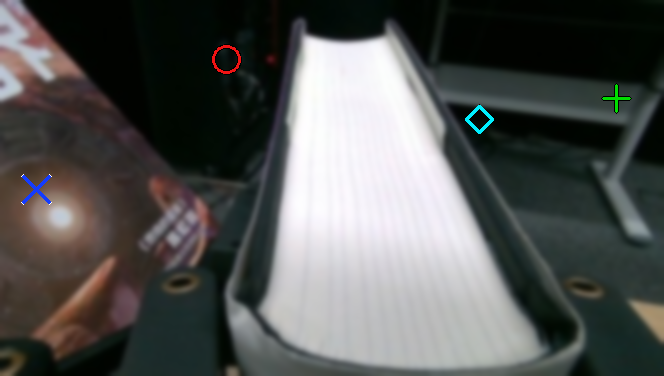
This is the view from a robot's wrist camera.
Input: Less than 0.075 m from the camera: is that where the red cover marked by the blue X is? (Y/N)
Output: N
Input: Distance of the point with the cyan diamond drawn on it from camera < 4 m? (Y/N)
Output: Y
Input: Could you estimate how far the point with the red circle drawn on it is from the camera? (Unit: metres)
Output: 1.58 m
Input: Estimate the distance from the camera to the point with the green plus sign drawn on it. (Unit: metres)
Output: 1.53 m
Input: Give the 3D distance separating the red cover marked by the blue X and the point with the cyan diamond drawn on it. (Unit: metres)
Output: 2.03 m
